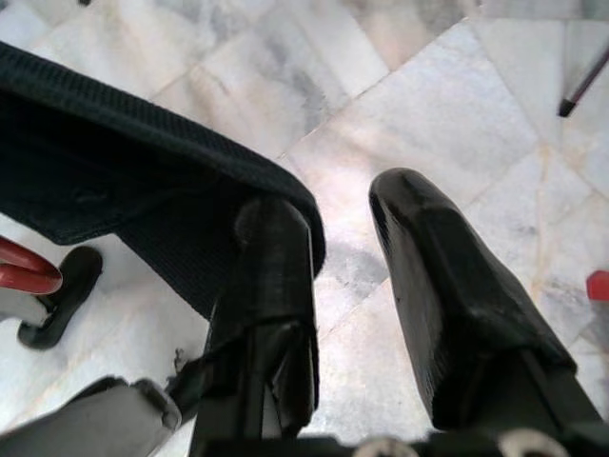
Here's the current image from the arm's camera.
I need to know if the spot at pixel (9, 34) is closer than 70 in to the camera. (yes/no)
Yes.

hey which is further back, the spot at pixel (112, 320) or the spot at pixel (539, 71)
The spot at pixel (539, 71).

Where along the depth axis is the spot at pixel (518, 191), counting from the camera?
Approximately 31.2 in.

